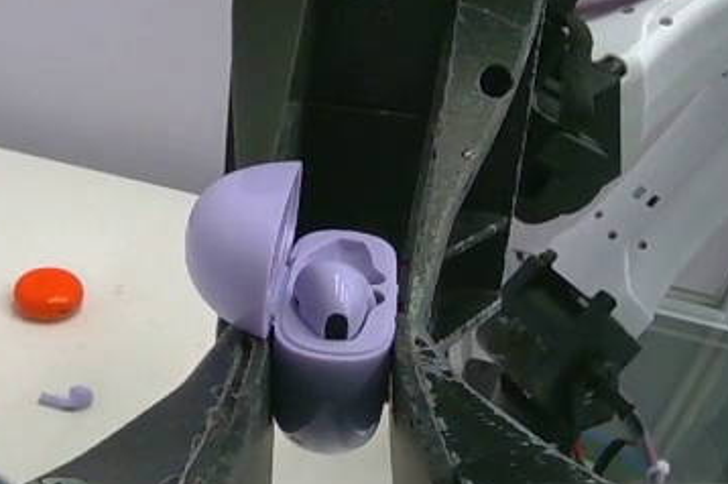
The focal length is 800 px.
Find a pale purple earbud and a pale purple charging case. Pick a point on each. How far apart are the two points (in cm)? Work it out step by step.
Pale purple earbud: pixel (334, 301), depth ~ 13.0 cm
Pale purple charging case: pixel (247, 261), depth ~ 12.8 cm
Offset across the image ~ 1.5 cm
Depth offset = 13.0 - 12.8 = 0.2 cm
Distance = sqrt(offset across the image**2 + depth offset**2) = sqrt(1.5**2 + 0.2**2) = 1.5 cm
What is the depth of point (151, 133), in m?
0.795
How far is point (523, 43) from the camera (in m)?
0.190
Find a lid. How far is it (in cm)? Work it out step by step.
Pixel: (243, 216)
Edge pixels: (220, 315), (257, 165)
Span in the image = sqrt((257 - 220)**2 + (315 - 165)**2) = 154 px
Real span ~ 2.7 cm
Distance = focal length * real span / span in the image = 800 * 2.7 / 154 = 14.0 cm
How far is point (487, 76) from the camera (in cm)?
19.0
